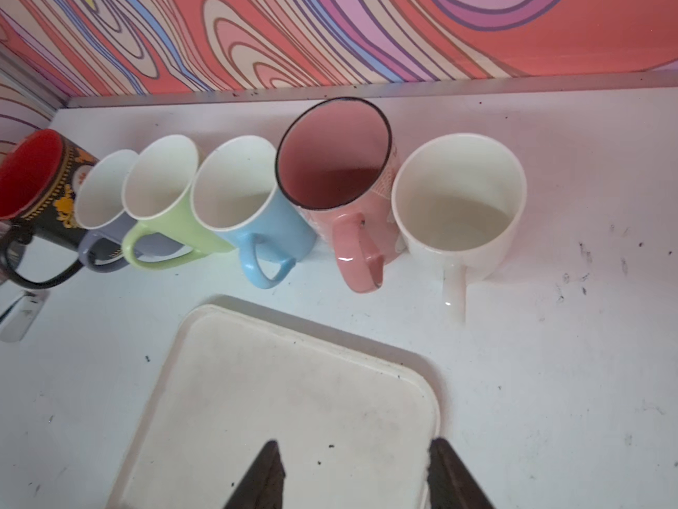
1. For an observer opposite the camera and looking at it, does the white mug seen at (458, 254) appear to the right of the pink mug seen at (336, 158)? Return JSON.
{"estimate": "no"}
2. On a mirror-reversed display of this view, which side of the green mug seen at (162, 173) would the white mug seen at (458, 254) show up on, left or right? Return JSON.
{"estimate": "left"}
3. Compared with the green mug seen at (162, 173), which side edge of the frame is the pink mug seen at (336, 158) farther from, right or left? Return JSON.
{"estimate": "left"}
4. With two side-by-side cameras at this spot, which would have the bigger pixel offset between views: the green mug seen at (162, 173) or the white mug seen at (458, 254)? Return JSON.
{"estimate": "the white mug"}
